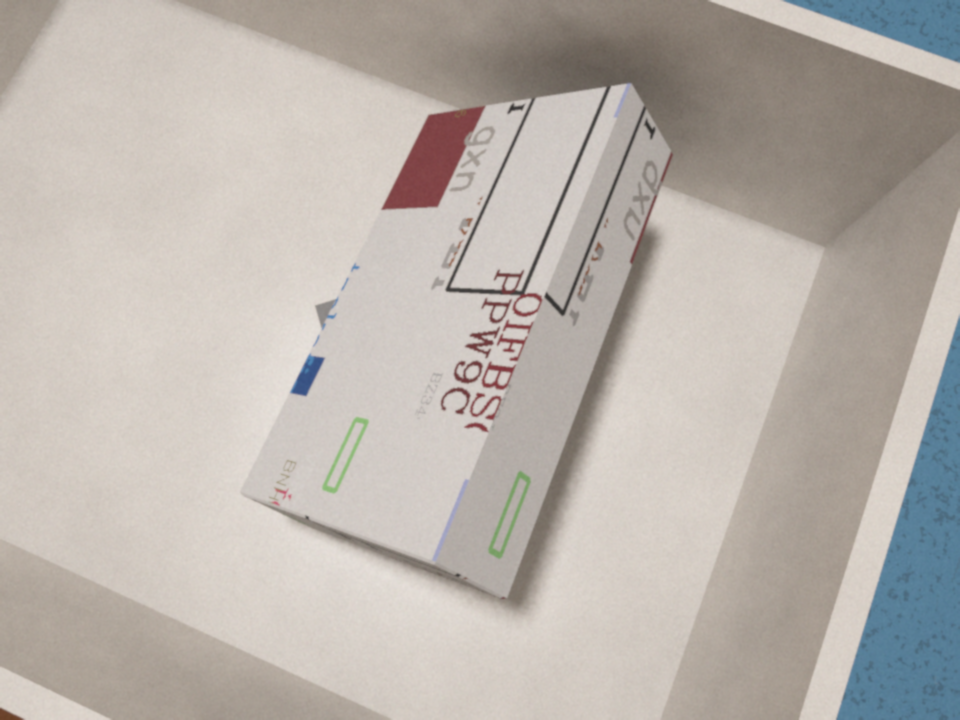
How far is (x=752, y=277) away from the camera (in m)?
0.341

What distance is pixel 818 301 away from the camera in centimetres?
32.0

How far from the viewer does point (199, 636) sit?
0.993 feet

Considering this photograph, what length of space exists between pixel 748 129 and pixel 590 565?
0.570 feet

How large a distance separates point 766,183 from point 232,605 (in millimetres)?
266

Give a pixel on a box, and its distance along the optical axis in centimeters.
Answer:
[468,334], 24.4 centimeters

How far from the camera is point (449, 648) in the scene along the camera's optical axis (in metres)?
0.309

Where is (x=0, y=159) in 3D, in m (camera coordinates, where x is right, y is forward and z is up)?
(-0.212, 0.356, 0.089)

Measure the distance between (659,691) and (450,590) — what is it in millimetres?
88

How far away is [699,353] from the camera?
13.14 inches

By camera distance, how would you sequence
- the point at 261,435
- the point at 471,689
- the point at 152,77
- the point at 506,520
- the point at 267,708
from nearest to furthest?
the point at 506,520, the point at 267,708, the point at 471,689, the point at 261,435, the point at 152,77

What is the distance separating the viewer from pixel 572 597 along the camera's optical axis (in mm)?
313

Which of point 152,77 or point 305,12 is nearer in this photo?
point 305,12

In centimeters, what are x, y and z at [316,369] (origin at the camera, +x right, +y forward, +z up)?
(-5.7, 27.8, -0.3)

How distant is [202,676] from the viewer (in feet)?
0.845

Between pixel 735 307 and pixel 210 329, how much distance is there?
22.1 centimetres

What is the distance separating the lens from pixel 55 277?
0.344 meters

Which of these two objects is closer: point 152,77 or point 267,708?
point 267,708
